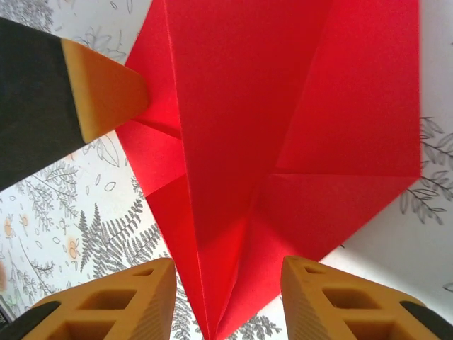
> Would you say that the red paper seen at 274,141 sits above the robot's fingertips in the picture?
Yes.
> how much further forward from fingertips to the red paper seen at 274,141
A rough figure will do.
0.03 meters forward.
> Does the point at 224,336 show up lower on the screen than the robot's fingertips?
Yes.
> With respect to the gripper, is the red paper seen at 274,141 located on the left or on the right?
From what I can see, right.
